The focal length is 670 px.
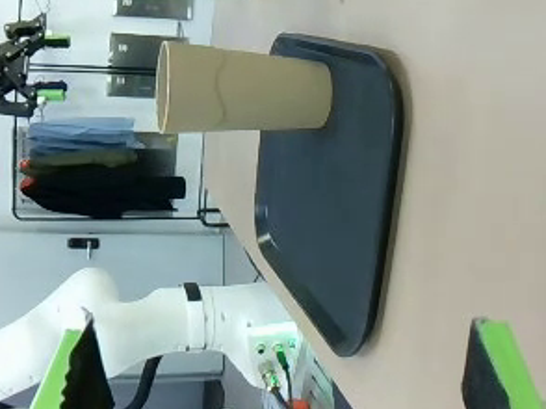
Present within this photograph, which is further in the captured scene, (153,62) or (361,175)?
(153,62)

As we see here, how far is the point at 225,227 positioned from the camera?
4741 millimetres

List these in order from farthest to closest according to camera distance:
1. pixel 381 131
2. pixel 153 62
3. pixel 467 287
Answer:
pixel 153 62, pixel 381 131, pixel 467 287

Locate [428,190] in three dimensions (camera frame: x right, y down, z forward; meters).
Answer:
(0.108, -0.009, 0.463)

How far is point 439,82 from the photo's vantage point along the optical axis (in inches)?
17.62

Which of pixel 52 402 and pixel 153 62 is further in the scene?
pixel 153 62

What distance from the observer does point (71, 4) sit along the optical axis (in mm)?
3997

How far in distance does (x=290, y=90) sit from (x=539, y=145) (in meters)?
0.301

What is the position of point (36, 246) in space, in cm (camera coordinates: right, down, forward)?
(-161.2, 30.0, 440.2)

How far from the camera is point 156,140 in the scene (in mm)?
4403

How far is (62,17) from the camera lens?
13.134ft

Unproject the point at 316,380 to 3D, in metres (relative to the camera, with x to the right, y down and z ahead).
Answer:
(0.070, 0.283, 1.058)

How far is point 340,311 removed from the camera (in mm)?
597

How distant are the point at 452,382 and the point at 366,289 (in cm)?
12.4

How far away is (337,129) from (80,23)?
150.66 inches

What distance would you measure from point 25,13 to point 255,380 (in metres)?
3.511

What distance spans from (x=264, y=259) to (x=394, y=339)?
11.98 inches

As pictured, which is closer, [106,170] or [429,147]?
[429,147]

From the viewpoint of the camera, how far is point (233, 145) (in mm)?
1002

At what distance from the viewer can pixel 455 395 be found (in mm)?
422

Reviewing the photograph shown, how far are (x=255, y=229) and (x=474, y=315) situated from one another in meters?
0.446

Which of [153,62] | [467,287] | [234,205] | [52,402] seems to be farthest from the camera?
[153,62]

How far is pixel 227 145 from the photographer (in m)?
1.037
